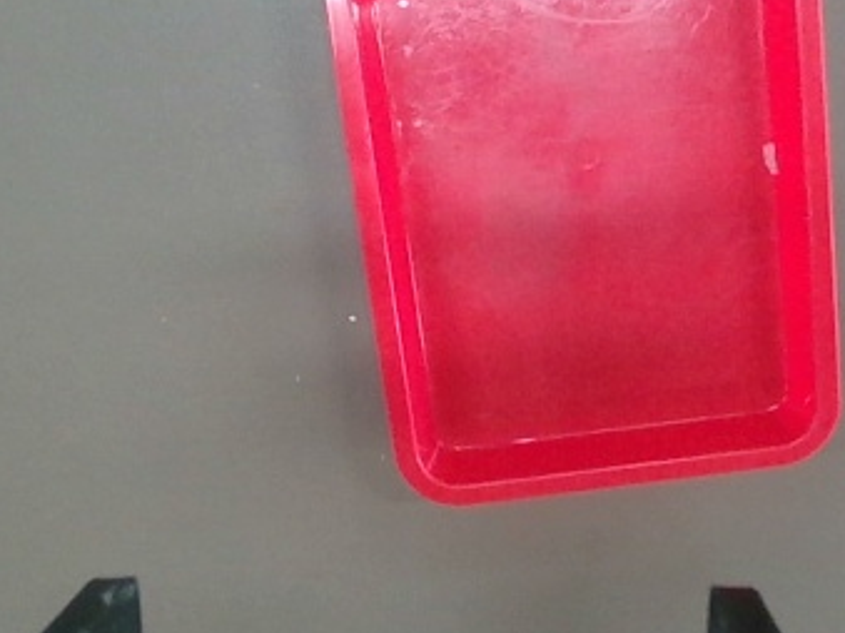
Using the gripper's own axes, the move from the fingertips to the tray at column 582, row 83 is 6.3 centimetres to the right, 11.2 centimetres up and 40.0 centimetres forward.
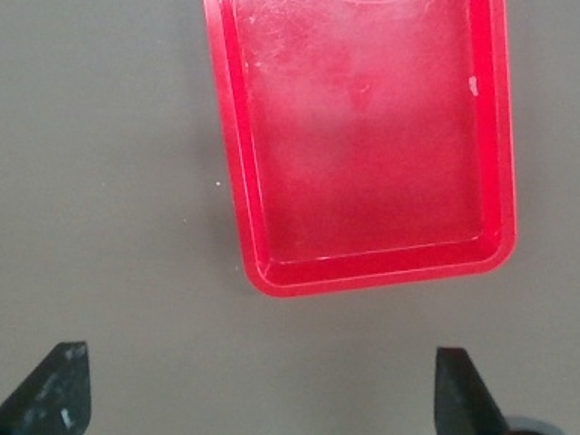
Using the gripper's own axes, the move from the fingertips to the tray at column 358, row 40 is 6.3 centimetres to the right, 11.2 centimetres up and 40.0 centimetres forward.
